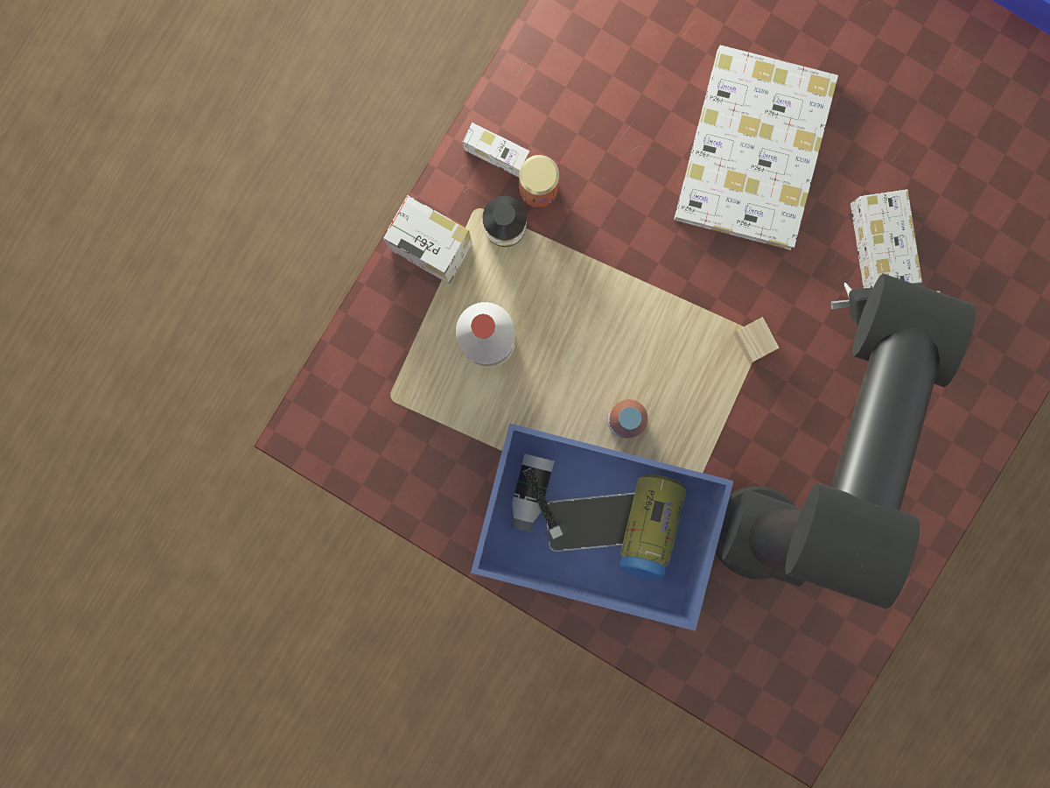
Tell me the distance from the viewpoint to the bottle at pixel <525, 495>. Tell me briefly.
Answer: Roughly 2.53 m.
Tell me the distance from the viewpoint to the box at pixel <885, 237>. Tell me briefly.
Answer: Roughly 2.51 m.
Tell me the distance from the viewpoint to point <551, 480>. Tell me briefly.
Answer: Roughly 2.58 m.
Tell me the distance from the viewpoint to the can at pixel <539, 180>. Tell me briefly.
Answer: Roughly 2.46 m.
